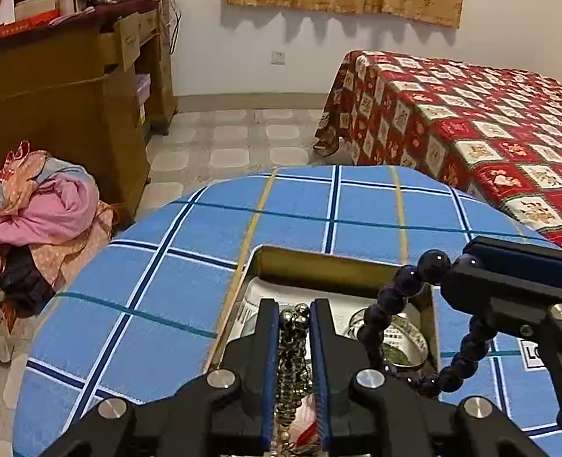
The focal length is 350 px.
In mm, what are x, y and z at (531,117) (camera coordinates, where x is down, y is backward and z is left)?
(-317, -803, -725)

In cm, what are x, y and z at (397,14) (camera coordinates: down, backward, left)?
(-128.2, -176.8, -69.3)

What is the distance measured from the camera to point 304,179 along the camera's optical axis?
439mm

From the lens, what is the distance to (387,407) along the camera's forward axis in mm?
68

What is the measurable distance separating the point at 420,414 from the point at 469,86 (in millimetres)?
1174

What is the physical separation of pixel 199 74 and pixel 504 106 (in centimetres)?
178.5

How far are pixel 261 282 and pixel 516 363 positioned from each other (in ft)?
0.80

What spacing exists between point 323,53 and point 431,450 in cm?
229.7

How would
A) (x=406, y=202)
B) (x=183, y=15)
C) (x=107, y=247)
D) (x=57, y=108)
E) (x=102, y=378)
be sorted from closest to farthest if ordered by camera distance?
(x=102, y=378) → (x=107, y=247) → (x=406, y=202) → (x=57, y=108) → (x=183, y=15)

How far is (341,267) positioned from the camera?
0.944 ft

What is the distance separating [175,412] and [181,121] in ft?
7.20

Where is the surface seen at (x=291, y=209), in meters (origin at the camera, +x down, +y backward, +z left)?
(-0.021, -0.392, -0.012)

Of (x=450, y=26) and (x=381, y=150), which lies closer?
(x=381, y=150)

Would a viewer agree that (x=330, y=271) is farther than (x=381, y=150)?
No

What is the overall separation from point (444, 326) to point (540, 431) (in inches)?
5.25

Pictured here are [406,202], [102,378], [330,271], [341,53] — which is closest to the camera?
[102,378]

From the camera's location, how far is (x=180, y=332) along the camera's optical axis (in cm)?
26.6

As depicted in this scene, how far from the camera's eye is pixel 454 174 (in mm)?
625

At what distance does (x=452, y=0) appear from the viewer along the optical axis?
1724 mm

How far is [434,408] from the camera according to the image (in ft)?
0.23

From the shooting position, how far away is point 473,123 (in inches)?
26.50

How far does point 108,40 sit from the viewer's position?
0.86 meters

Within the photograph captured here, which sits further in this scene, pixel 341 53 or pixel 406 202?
pixel 341 53
